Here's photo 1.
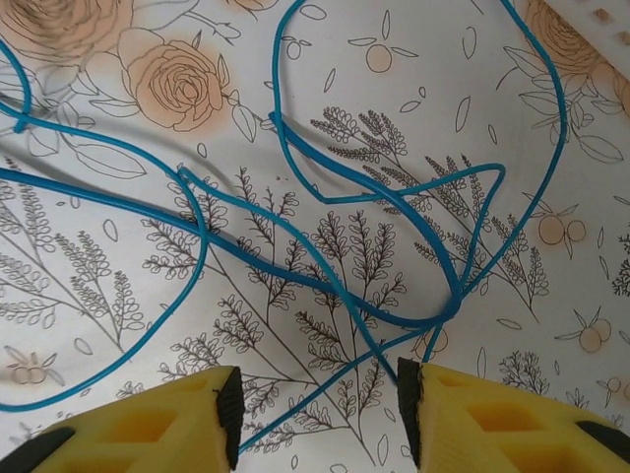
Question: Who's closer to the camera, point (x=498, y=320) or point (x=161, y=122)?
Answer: point (x=161, y=122)

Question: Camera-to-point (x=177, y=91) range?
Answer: around 11.7 cm

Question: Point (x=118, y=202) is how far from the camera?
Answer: around 11.5 cm

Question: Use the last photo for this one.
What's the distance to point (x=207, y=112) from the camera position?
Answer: around 11.9 cm

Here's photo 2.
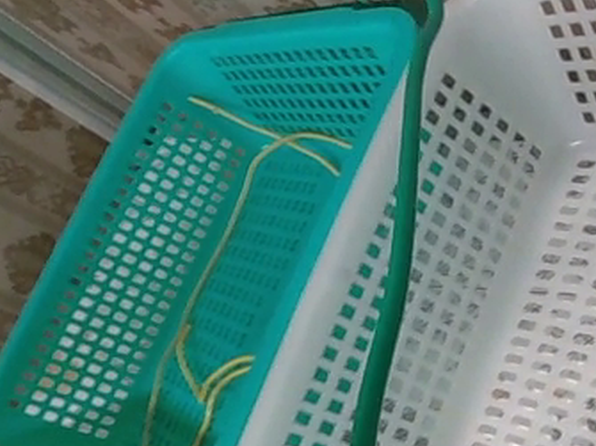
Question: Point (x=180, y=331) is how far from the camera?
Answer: around 53.3 cm

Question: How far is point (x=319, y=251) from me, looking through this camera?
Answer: around 32.6 cm

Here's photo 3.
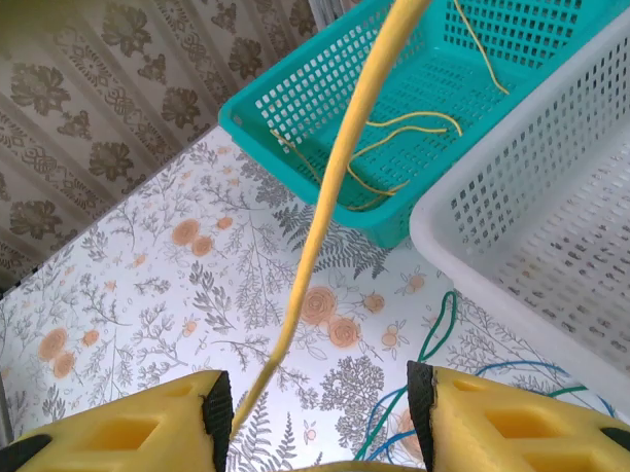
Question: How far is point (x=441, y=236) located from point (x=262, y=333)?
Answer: around 20.2 cm

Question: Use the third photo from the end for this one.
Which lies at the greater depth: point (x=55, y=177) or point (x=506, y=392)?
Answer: point (x=55, y=177)

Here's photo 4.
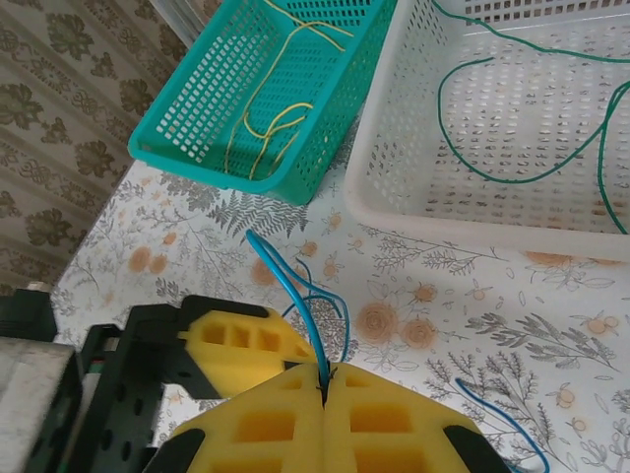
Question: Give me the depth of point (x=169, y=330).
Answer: around 15.7 cm

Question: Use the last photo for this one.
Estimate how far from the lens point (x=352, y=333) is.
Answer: around 37.7 cm

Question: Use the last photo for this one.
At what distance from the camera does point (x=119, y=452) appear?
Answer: around 13.8 cm

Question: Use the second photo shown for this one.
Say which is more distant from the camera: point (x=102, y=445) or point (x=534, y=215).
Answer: point (x=102, y=445)

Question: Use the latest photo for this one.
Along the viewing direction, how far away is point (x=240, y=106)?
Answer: around 58.5 cm

